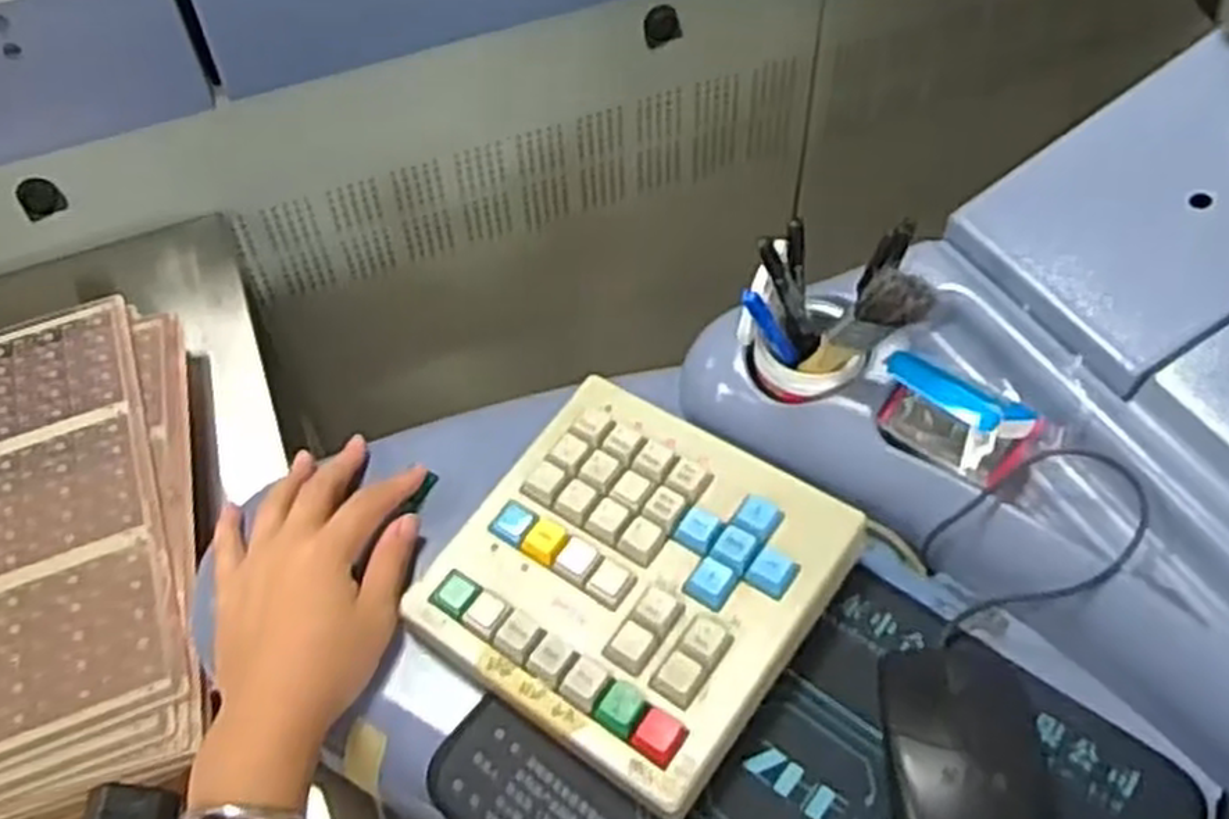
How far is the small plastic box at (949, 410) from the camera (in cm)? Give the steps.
Endpoints: (880, 365), (1035, 437)
Physical size ≈ 7.8 cm
Size in pixels = √((1035 − 880)² + (437 − 365)²) = 171 px
Focal length ≈ 1030 px
Distance = focal length × physical size / size in pixels = 1030 × 7.8 / 171 = 47.0 cm
